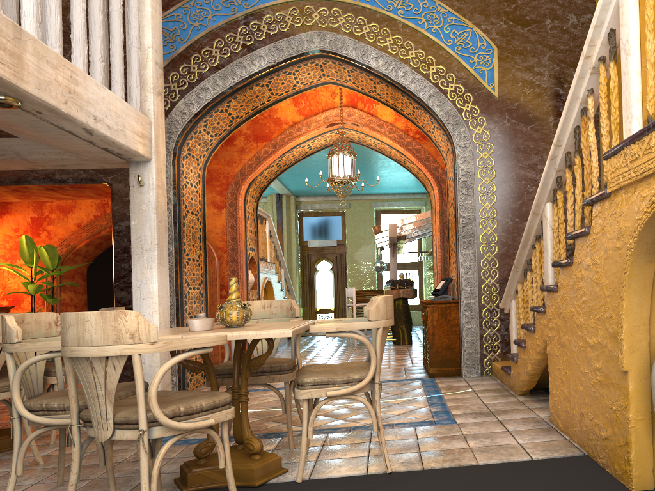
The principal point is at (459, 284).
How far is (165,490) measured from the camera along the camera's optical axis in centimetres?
347

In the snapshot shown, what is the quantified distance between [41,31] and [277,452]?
13.5ft

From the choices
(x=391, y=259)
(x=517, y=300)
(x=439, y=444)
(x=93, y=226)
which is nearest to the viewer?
(x=439, y=444)

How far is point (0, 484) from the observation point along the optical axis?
3737 millimetres

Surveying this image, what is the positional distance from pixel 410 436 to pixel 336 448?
607 millimetres

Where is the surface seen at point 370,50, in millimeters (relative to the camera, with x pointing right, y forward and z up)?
(-1210, 7147, 3067)

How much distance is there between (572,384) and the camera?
13.4ft

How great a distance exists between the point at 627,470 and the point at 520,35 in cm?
627

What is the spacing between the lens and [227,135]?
801 cm

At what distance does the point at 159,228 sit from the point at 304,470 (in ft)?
8.99

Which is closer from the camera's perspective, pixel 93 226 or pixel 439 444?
pixel 439 444

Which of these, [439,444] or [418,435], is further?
[418,435]

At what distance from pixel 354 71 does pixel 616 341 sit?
5908 mm

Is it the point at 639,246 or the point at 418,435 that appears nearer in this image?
the point at 639,246

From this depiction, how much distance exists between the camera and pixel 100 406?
2669 millimetres

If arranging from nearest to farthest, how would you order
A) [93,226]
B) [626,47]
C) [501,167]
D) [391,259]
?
[626,47] → [501,167] → [93,226] → [391,259]

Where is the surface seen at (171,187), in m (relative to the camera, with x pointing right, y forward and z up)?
(-3.63, 6.83, 1.21)

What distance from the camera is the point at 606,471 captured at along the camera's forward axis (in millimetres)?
3470

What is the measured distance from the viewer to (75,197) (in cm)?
763

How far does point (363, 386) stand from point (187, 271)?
4773mm

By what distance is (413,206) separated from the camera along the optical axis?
59.9 feet

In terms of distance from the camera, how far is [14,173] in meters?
6.69

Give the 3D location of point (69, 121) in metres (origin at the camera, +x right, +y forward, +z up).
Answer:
(-2.68, 3.72, 1.11)
